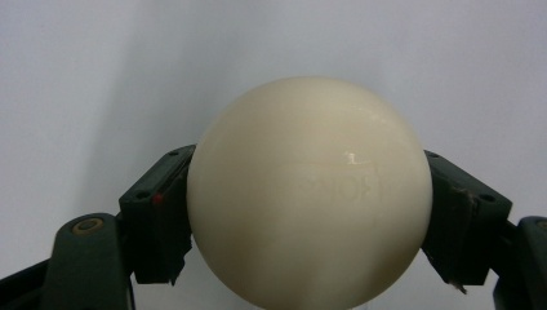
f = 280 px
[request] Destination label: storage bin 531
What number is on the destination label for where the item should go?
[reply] Bin 531
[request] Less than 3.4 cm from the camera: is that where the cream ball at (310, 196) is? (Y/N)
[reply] N
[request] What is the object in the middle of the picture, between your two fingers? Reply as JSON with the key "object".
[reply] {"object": "ball"}
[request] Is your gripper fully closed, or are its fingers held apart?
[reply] My gripper is partly open, with its fingers held apart by the object between them.
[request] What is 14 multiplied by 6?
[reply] 14 multiplied by 6 is 84.
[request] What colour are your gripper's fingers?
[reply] My gripper's fingers are black.
